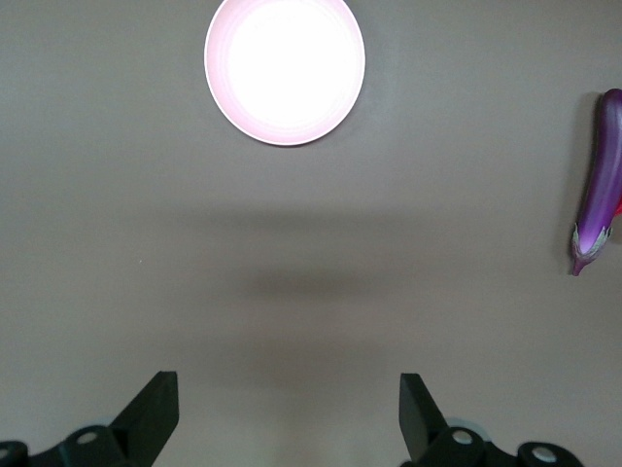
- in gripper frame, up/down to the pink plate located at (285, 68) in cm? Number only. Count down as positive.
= -25.0
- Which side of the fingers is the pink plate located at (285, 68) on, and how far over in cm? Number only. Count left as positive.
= +2.7
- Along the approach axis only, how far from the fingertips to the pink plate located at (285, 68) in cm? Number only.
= 33.9
